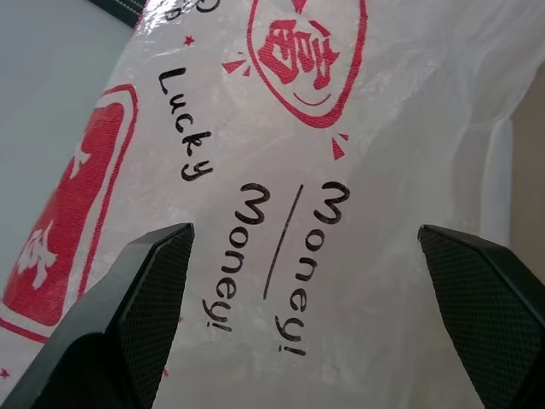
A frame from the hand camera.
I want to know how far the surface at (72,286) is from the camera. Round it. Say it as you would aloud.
six inches
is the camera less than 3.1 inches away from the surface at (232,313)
no
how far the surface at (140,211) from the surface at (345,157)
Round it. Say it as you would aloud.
four inches
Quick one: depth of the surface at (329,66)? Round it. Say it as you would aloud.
six inches
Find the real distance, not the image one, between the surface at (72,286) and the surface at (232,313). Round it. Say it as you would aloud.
three inches
